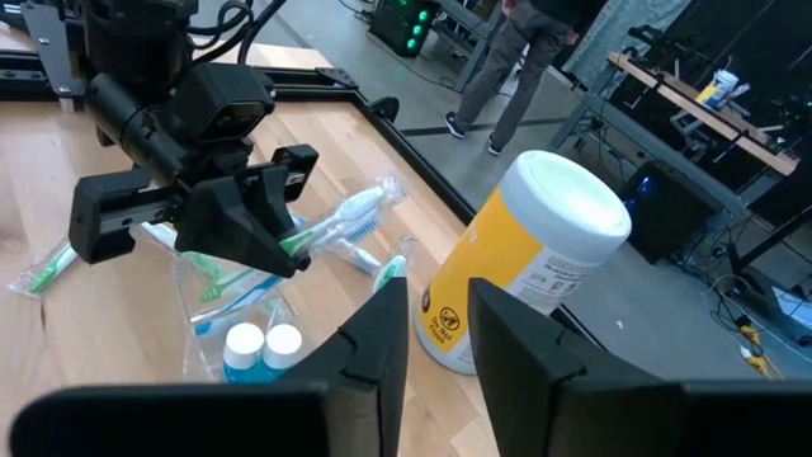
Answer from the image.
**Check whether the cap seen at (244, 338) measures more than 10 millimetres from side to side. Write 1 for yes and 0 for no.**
1

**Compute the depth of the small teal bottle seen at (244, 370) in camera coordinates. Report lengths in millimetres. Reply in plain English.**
Looking through the camera, the small teal bottle seen at (244, 370) is about 265 millimetres away.

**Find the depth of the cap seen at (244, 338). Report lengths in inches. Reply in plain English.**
Looking through the camera, the cap seen at (244, 338) is about 10.2 inches away.

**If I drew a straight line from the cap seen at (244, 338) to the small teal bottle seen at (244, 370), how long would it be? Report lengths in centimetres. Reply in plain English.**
The segment joining the cap seen at (244, 338) and the small teal bottle seen at (244, 370) has a length of 2.3 centimetres.

